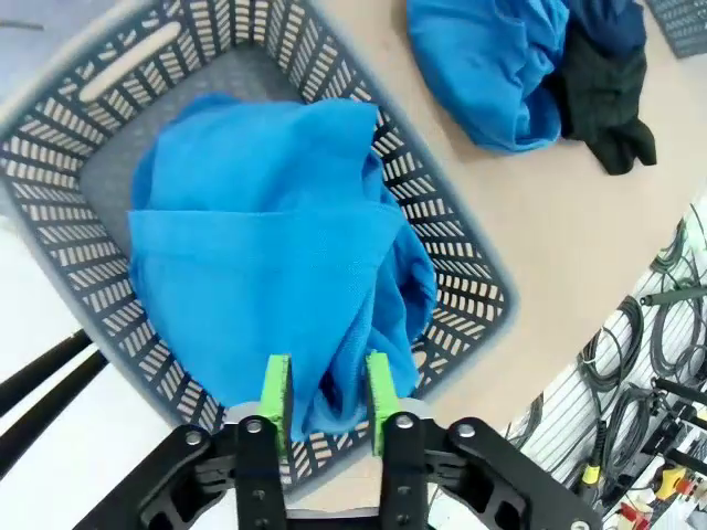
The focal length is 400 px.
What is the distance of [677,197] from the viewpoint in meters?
0.457

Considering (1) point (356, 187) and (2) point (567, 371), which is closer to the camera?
(1) point (356, 187)

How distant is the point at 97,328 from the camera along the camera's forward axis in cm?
19.6

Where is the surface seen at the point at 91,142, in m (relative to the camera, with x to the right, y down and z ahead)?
(-0.212, -0.100, 0.267)

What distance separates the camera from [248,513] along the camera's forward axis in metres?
0.074

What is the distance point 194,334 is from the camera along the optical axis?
20.9 cm

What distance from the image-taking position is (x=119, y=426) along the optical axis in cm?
60.2

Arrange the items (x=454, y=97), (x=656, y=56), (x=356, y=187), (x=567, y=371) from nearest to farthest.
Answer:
(x=356, y=187) < (x=454, y=97) < (x=656, y=56) < (x=567, y=371)

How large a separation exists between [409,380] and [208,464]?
0.435ft

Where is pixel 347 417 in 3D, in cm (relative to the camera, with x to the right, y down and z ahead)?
(-0.2, 6.8, 17.0)

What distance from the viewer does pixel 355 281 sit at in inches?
7.14

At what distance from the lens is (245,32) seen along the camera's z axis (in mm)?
282

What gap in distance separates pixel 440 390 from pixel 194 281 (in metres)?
0.161

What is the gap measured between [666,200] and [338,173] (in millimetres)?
514

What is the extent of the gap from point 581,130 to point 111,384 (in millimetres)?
873

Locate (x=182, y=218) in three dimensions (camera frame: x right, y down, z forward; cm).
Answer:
(-9.0, -2.6, 20.0)

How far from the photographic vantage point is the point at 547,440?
0.612 m

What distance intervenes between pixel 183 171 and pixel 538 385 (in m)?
0.421

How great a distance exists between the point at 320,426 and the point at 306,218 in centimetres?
9.7

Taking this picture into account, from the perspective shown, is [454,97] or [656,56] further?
[656,56]

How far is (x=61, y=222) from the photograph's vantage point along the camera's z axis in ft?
0.733

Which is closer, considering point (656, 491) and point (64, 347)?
point (64, 347)

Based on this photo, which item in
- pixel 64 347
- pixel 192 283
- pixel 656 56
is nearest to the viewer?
pixel 192 283
